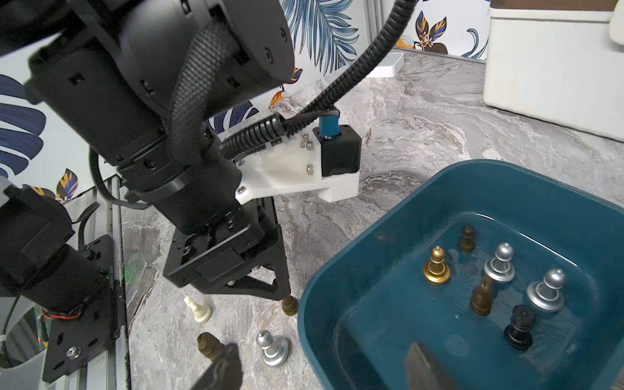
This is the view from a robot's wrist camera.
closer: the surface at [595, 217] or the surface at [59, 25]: the surface at [59, 25]
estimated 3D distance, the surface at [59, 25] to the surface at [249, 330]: 253 millimetres
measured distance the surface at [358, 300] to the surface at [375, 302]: 17 millimetres
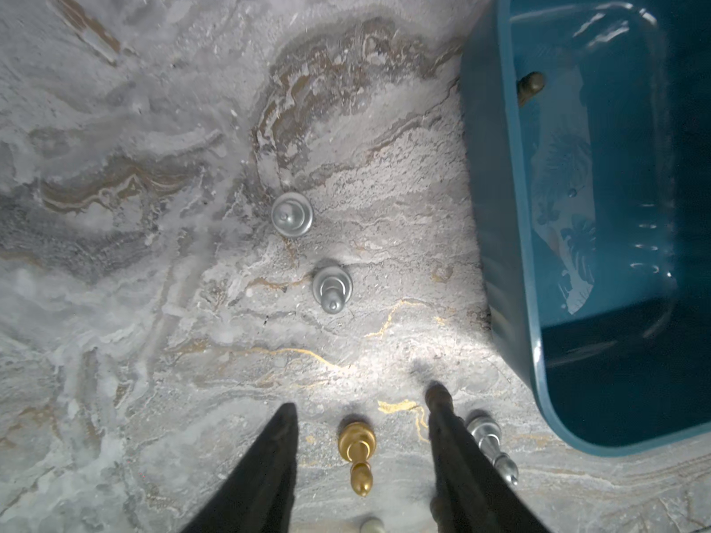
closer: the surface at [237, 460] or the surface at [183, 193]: the surface at [183, 193]
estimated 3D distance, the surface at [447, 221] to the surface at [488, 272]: 39 millimetres
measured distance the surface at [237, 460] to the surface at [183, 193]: 162 millimetres
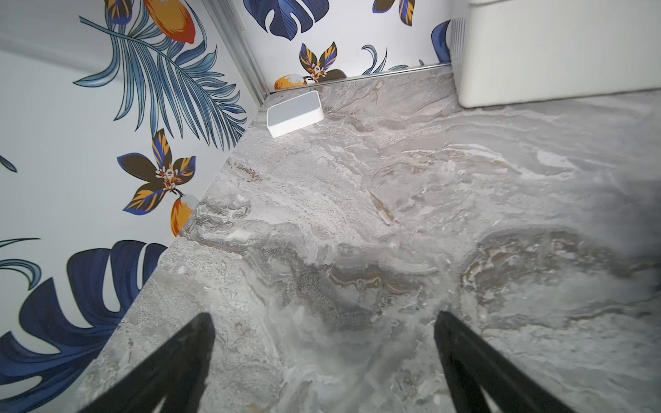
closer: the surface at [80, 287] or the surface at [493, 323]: the surface at [493, 323]
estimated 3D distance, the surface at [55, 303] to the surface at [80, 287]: 22 millimetres
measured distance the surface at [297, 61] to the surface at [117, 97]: 357 millimetres
